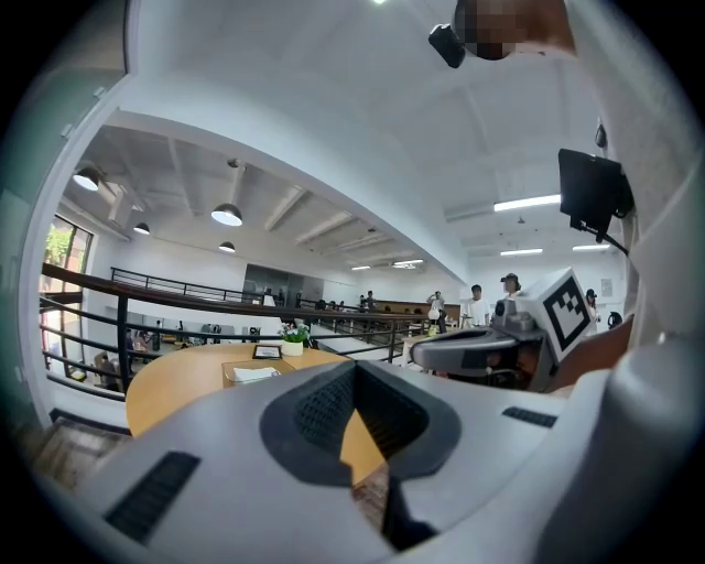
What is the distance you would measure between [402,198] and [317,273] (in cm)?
487.1

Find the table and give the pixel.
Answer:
(177, 379)

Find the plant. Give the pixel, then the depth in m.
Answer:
[292,335], 0.848 m

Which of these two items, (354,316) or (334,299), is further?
(334,299)

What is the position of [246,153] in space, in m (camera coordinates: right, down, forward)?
(-0.835, -0.998, 0.970)

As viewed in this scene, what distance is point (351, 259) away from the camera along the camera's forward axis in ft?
22.160

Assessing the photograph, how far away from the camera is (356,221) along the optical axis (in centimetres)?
457.9

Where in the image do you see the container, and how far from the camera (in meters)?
[228, 375], 0.362 meters

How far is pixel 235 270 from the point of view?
495.8 centimetres

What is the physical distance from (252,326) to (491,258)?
821.4 cm

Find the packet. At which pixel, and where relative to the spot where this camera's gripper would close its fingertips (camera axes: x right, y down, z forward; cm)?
(255,375), offset (-30.0, 22.6, 30.2)

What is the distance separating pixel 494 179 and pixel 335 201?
3.164m

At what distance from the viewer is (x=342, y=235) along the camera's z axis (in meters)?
5.487

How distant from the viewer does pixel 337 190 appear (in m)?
1.452

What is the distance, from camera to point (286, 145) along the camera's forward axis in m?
1.122

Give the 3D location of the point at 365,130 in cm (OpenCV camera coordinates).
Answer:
(16.8, -213.3, 186.5)

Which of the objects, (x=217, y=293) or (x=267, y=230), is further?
(x=267, y=230)

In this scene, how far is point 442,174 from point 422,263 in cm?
369.8

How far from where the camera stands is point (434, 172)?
260.8 centimetres

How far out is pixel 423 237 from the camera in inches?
104.35

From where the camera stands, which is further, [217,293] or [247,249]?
[247,249]
